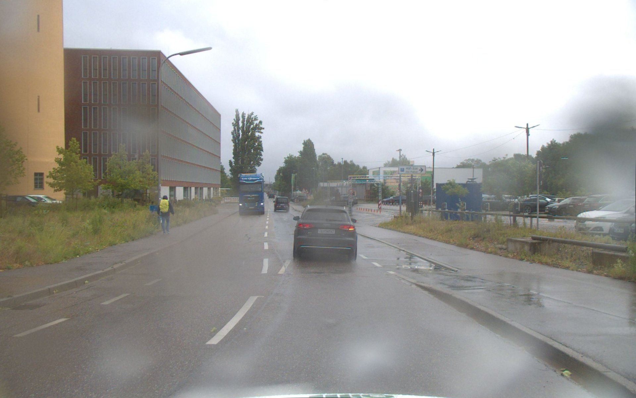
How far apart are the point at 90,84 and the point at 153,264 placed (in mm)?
70267

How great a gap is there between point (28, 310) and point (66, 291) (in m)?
1.73

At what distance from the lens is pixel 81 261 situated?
44.3 feet

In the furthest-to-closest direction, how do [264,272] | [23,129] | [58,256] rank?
[23,129] → [58,256] → [264,272]

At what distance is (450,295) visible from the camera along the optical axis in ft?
28.5

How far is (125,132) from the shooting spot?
249 ft

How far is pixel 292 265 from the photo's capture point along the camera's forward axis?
44.3 feet

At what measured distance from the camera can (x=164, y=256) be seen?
15806 mm

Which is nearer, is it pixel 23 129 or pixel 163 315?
pixel 163 315

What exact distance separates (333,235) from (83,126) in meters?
71.6

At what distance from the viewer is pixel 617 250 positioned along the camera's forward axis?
37.5ft

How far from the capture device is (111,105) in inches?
2986

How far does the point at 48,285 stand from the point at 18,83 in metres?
60.9

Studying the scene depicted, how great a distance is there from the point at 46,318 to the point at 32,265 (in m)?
6.25

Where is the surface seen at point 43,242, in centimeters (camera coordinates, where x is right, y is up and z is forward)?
(-777, -125, 1487)

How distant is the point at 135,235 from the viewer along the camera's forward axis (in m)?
21.5

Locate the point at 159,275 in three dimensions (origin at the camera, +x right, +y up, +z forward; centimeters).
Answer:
(-340, -158, 1113)

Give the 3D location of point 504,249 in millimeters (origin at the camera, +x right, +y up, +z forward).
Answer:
(5470, -1548, 16153)

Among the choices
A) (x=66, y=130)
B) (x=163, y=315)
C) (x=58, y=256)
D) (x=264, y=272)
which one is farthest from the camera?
(x=66, y=130)

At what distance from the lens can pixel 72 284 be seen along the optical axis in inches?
394

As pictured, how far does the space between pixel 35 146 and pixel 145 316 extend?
62.9 m

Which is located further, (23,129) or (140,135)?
(140,135)
